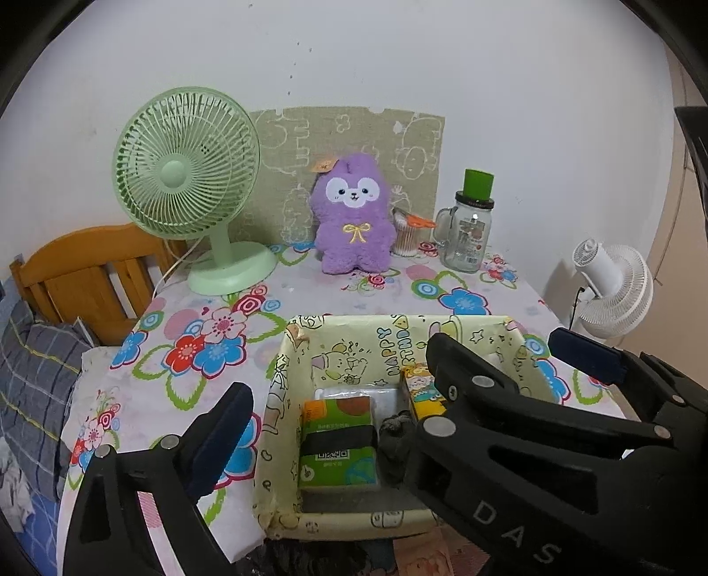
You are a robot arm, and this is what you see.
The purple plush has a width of 12.1 cm.
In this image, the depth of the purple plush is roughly 42.9 cm.
